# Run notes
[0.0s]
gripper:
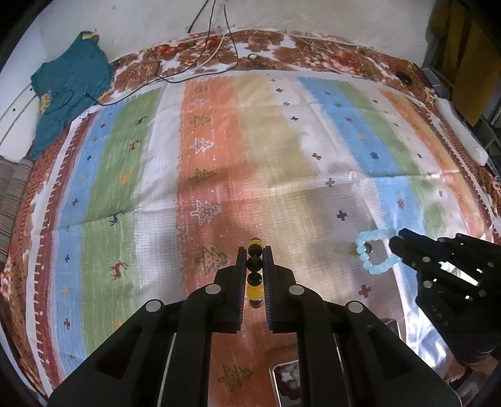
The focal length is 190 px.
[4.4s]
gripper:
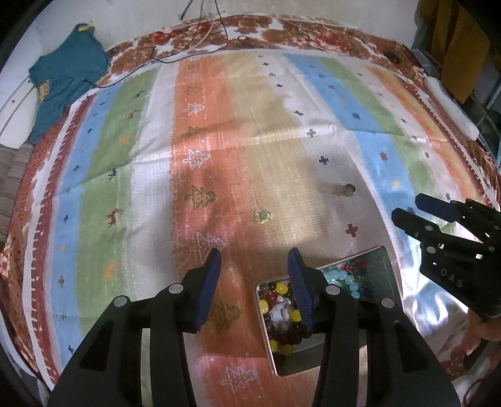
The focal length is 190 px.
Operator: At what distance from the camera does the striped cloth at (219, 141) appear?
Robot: approx. 28.9 cm
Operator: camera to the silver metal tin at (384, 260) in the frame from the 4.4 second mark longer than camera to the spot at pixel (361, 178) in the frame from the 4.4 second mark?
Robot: no
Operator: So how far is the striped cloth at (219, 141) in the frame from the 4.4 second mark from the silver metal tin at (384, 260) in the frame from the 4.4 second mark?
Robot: approx. 27.9 cm
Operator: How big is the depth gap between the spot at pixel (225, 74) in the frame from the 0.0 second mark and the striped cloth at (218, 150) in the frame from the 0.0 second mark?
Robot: approx. 13.8 cm
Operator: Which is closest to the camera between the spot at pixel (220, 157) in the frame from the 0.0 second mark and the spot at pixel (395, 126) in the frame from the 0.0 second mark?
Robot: the spot at pixel (220, 157) in the frame from the 0.0 second mark
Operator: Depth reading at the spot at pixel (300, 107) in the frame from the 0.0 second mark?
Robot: approx. 38.4 cm
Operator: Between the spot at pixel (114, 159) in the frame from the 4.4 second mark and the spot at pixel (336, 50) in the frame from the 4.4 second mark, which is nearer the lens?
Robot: the spot at pixel (114, 159) in the frame from the 4.4 second mark
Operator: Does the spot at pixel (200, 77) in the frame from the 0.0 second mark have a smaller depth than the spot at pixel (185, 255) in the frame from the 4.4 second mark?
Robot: no
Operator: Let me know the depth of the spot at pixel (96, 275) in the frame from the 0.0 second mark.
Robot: approx. 19.9 cm
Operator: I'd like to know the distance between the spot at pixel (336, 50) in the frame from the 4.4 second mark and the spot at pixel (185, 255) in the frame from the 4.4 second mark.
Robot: approx. 86.1 cm
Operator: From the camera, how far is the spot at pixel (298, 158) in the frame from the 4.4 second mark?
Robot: approx. 28.3 cm
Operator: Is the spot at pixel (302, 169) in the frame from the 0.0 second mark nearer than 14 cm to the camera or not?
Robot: no
